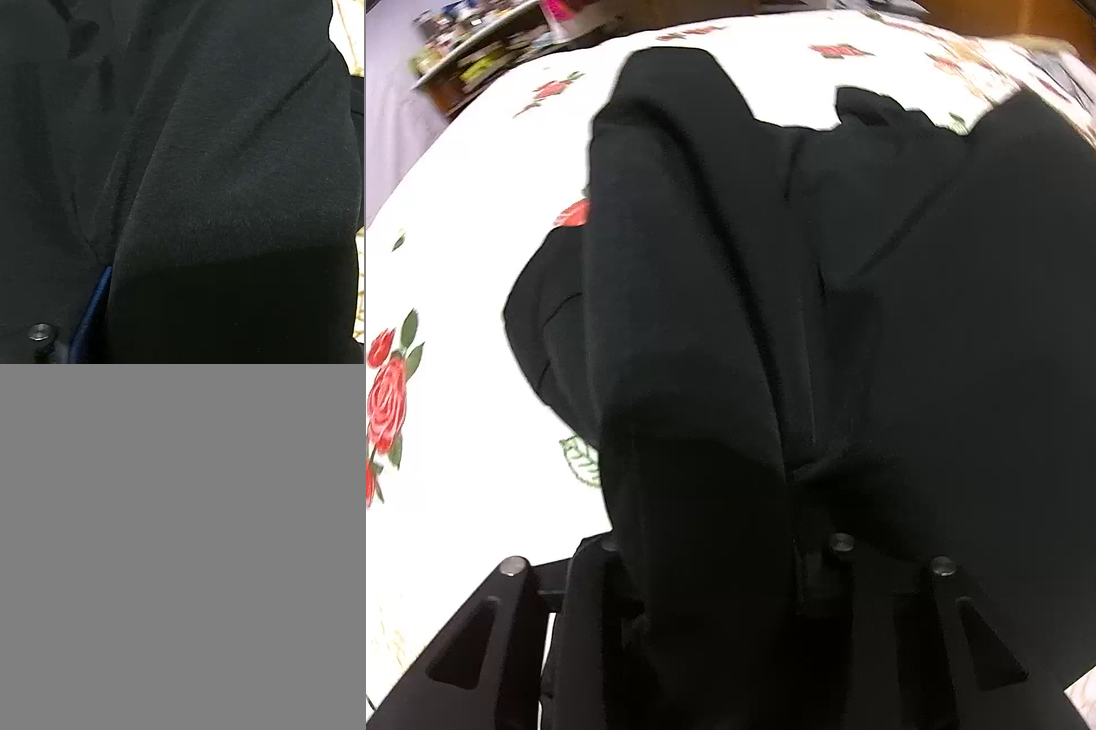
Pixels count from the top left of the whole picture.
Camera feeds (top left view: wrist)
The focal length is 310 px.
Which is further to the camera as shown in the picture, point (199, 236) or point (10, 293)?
point (10, 293)

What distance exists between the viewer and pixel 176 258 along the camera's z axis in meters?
0.089

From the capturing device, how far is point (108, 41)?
6.59 inches

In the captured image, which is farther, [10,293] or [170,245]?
[10,293]

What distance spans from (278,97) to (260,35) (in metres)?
0.031

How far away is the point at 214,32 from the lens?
0.116 meters

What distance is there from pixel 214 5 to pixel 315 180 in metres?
0.089

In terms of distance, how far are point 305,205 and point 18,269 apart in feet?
0.389

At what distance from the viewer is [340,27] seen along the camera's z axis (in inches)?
9.66

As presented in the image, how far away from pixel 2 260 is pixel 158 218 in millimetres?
83

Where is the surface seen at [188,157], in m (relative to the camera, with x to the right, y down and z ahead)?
(0.002, -0.008, 0.099)

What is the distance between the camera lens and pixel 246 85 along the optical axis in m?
0.105

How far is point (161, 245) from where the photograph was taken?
3.62 inches

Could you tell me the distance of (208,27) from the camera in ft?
0.386

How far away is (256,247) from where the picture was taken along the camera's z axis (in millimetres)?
86

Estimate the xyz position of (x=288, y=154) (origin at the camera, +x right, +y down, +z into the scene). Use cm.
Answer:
(3.4, -0.9, 9.6)
